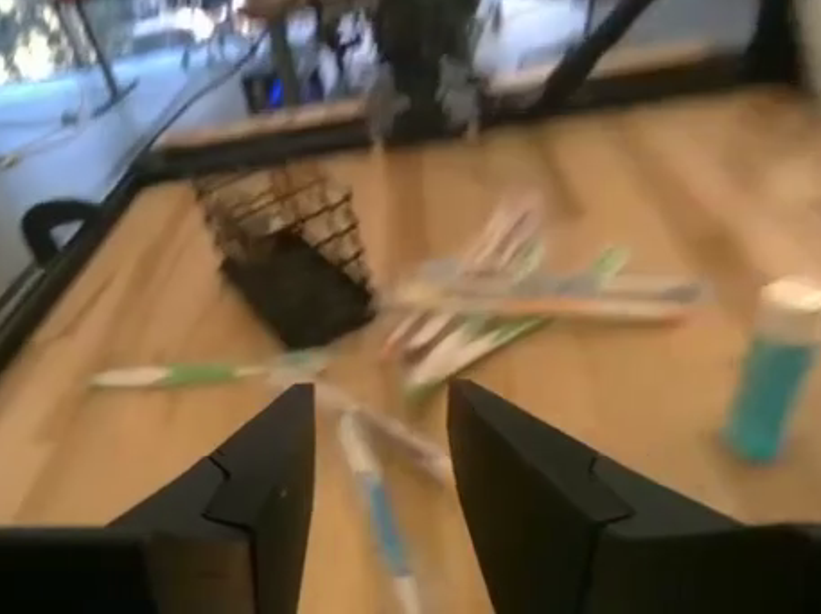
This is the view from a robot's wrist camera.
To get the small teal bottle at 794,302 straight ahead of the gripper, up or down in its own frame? It's down.
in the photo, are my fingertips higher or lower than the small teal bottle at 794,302 The fingertips are lower in the photo.
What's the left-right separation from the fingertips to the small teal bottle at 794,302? I'd say 182 mm right.
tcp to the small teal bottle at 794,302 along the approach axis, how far About 130 mm, forward only.
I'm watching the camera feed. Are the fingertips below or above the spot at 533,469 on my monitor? In the image, the fingertips are above the spot at 533,469.
